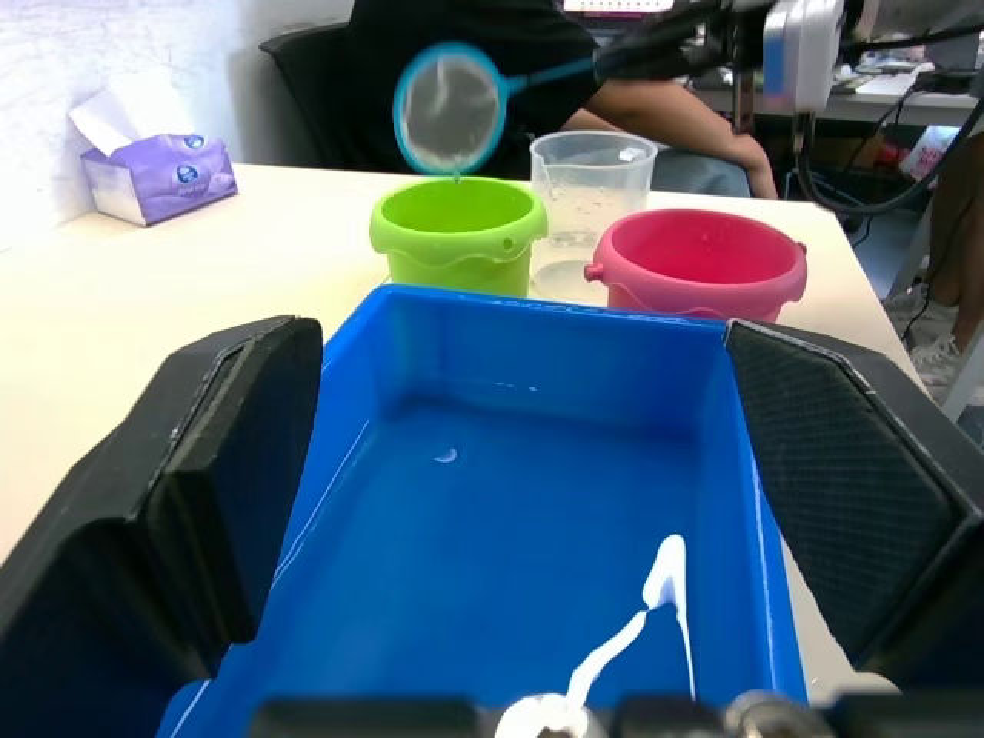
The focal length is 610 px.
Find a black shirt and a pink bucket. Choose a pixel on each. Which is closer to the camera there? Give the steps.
Black shirt: pixel (528, 37), depth ≈ 88.0 cm
Pink bucket: pixel (681, 262), depth ≈ 39.1 cm
Compare the depths: 39.1 < 88.0
Closer: pink bucket
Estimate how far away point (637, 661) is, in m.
0.22
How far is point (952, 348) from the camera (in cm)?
132.9
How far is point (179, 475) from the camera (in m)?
0.06
